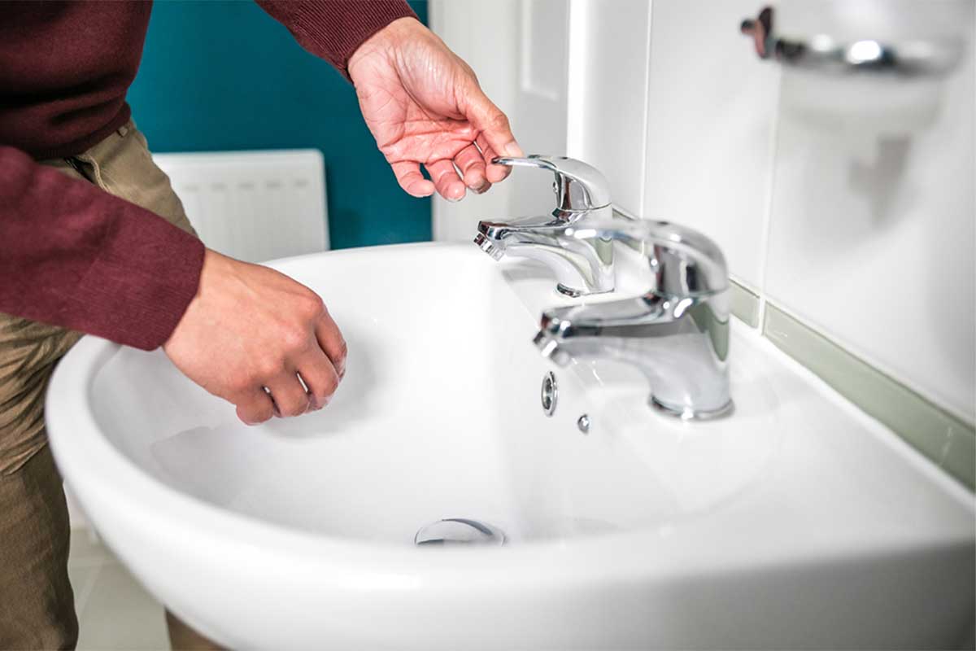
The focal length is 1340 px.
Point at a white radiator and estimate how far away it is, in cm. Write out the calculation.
Location: (254, 200)
Opposite edges: (152, 157), (326, 218)
Size in the image = sqrt((326 - 152)**2 + (218 - 157)**2) = 184 px
True size ~ 32.7 cm
Distance = focal length * true size / size in the image = 1340 * 32.7 / 184 = 238.1 cm
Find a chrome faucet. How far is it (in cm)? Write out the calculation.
Location: (655, 319)
Opposite edges: (587, 224), (726, 412)
Size in the image = sqrt((726 - 587)**2 + (412 - 224)**2) = 234 px
True size ~ 16.1 cm
Distance = focal length * true size / size in the image = 1340 * 16.1 / 234 = 92.2 cm
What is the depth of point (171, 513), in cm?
81.9
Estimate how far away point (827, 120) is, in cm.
96.8
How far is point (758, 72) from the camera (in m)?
1.05
